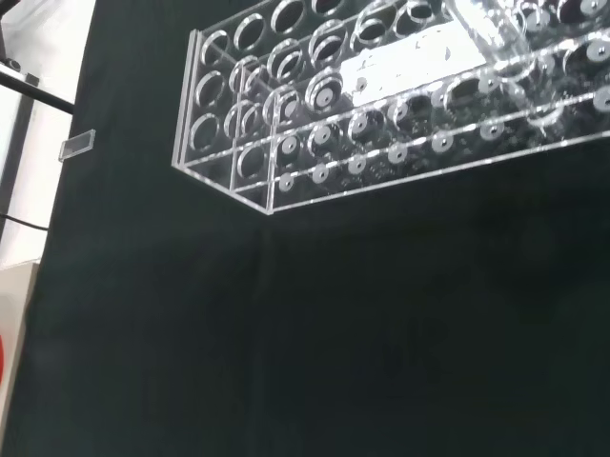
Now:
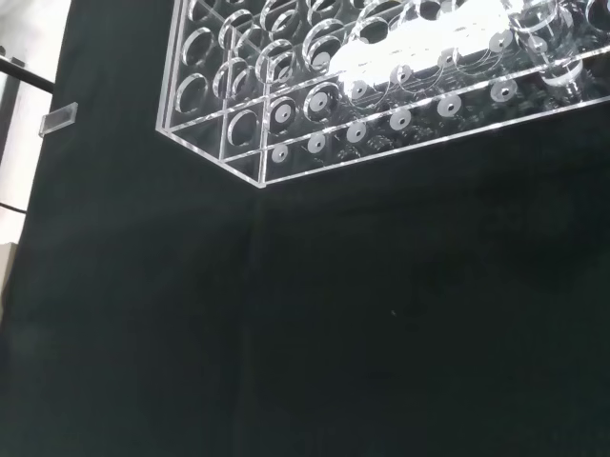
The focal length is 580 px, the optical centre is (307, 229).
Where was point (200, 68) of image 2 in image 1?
[212, 108]
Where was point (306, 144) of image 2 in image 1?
[311, 175]
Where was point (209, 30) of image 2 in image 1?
[220, 74]
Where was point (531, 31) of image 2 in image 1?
[514, 81]
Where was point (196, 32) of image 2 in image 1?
[209, 75]
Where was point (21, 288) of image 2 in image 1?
[43, 306]
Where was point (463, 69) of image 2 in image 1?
[454, 113]
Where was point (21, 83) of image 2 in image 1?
[36, 101]
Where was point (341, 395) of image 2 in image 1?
[344, 412]
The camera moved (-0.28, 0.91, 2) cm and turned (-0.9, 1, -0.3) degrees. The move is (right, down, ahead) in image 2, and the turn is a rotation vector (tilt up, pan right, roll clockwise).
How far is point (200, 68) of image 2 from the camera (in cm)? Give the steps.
Match in image 1: (212, 108)
Lens distortion: small
With the camera's turn undone = (212, 108) rotated by (0.9, -1, 0.3) degrees = (202, 98)
Parallax in y = 98 - 68 = 30 px
Pixels from centre = 98 - 229 = -131 px
Depth = (focal length * move down - pixels from centre * move ahead) / parallax = (580 * 0.91 - (-131) * 2) / 30 = (527.8 - (-262)) / 30 = 789.8 / 30 = 26.3 cm
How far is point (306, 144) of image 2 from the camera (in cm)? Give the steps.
Match in image 1: (311, 175)
Lens distortion: small
With the camera's turn undone = (311, 175) rotated by (0.9, -1, 0.3) degrees = (301, 166)
Parallax in y = 166 - 144 = 22 px
Pixels from centre = 166 - 229 = -63 px
Depth = (focal length * move down - pixels from centre * move ahead) / parallax = (580 * 0.91 - (-63) * 2) / 22 = (527.8 - (-126)) / 22 = 653.8 / 22 = 29.7 cm
